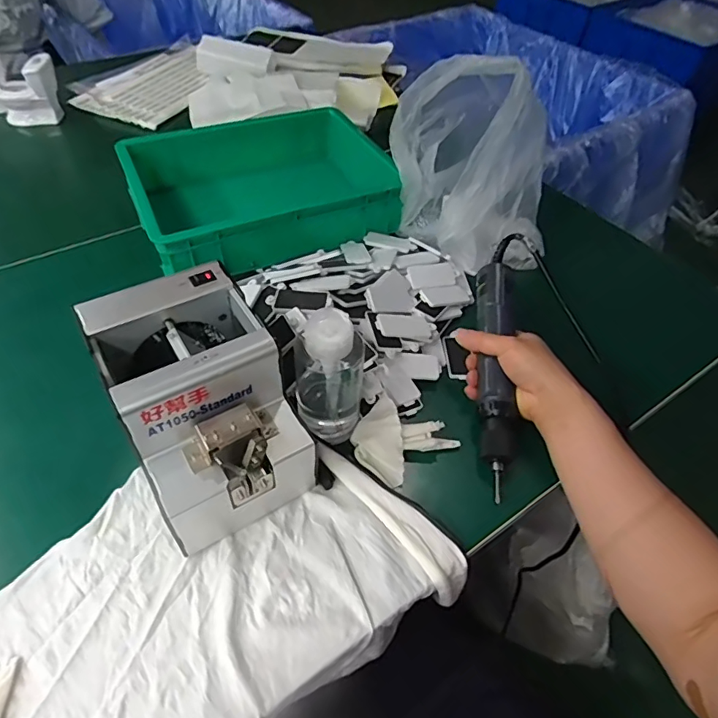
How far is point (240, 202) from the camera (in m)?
0.672
